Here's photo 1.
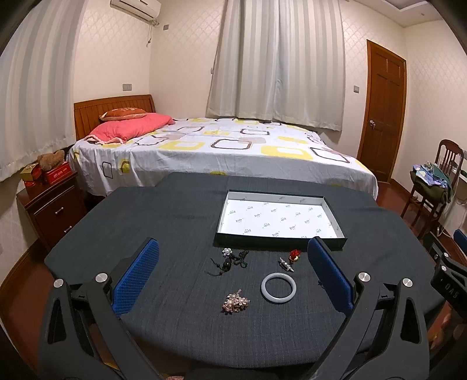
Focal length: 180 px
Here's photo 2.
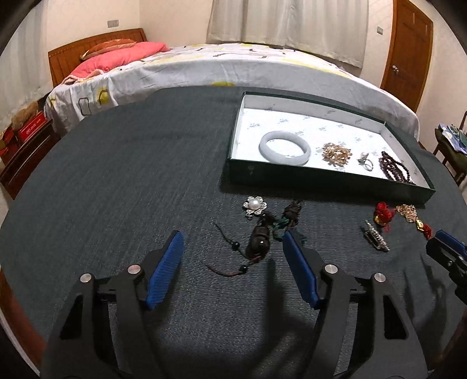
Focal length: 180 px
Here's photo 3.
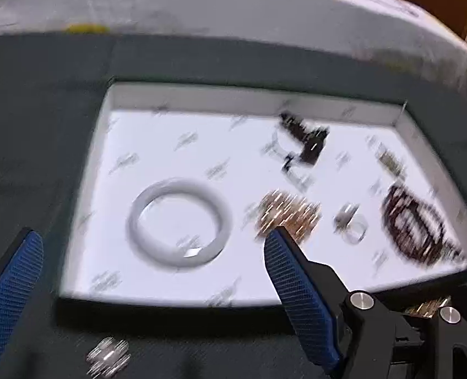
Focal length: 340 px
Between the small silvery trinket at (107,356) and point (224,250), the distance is 4.0 inches.
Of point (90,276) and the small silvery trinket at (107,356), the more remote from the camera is point (90,276).
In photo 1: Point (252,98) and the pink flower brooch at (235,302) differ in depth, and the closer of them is the pink flower brooch at (235,302).
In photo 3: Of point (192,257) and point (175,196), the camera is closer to point (192,257).
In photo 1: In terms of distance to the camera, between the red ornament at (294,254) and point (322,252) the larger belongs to the red ornament at (294,254).
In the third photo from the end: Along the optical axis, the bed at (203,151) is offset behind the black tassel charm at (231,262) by 19.9 inches.
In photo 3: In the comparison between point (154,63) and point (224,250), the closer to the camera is point (224,250).
